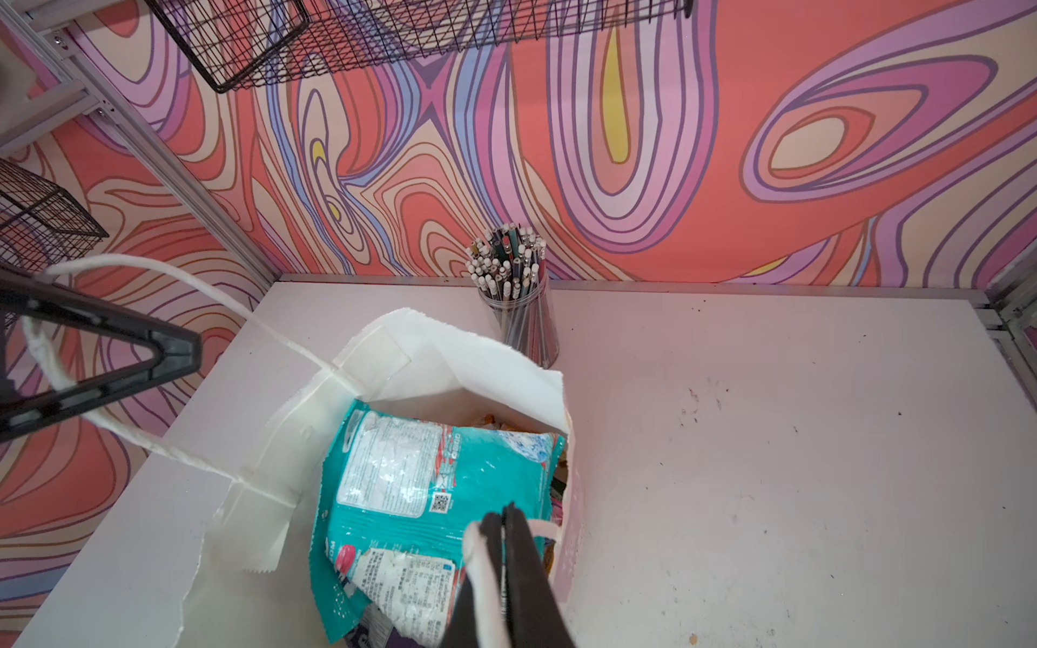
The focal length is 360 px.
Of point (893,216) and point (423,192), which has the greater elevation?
point (423,192)
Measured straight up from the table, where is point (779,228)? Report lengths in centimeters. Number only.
7.1
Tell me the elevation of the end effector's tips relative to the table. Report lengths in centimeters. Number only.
33.9
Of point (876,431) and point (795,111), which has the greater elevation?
point (795,111)
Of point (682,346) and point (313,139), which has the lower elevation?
point (682,346)
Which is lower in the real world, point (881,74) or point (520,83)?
point (881,74)
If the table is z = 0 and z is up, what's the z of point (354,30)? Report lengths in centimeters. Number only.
35.1
